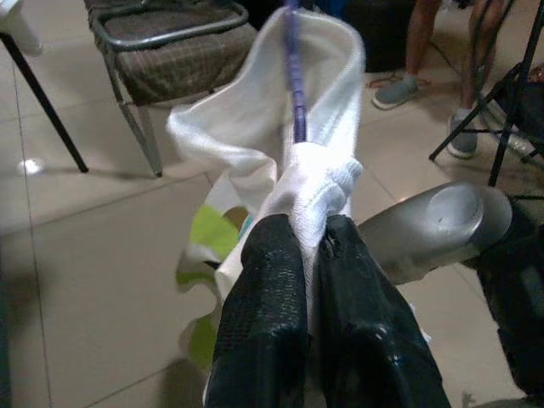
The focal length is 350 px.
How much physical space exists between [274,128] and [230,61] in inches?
38.30

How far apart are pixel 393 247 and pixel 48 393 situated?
869 mm

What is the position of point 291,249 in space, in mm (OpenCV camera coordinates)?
(4, 9, 70)

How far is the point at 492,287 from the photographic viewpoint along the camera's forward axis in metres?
0.35

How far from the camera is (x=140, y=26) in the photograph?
37.66 inches

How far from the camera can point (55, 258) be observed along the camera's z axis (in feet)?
3.11

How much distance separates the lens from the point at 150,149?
1.08 meters

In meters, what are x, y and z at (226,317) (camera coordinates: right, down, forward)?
(-0.009, 0.020, 0.063)

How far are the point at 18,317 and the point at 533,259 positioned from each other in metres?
1.07

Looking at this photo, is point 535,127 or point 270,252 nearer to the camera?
point 270,252

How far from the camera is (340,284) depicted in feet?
0.21

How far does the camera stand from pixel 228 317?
63 mm

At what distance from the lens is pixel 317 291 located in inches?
2.79

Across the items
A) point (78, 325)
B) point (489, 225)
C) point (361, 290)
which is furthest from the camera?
point (78, 325)

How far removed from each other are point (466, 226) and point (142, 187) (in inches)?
38.70

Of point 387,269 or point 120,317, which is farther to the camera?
point 120,317

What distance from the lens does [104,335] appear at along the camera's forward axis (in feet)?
2.83

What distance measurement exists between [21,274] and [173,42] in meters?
0.76

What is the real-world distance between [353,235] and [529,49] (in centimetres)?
116.6

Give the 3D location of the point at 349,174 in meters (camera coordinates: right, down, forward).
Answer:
(0.021, -0.009, 0.091)

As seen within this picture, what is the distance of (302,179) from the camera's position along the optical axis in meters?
0.09

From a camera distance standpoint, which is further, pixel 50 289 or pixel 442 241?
pixel 50 289

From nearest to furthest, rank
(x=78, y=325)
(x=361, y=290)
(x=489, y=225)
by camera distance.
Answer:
1. (x=361, y=290)
2. (x=489, y=225)
3. (x=78, y=325)
